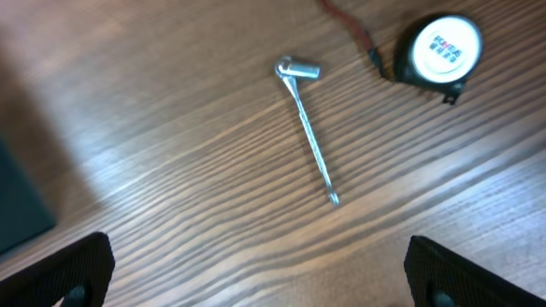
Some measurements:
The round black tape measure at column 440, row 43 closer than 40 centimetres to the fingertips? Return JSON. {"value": true}
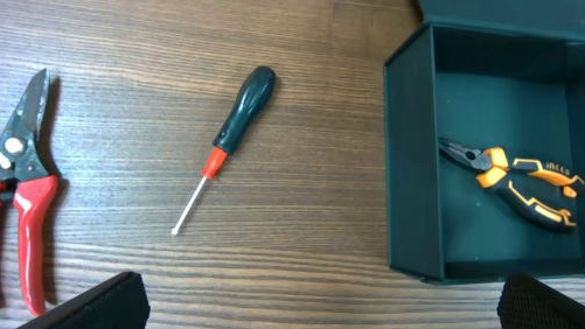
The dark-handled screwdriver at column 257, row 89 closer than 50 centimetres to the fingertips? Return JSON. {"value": true}
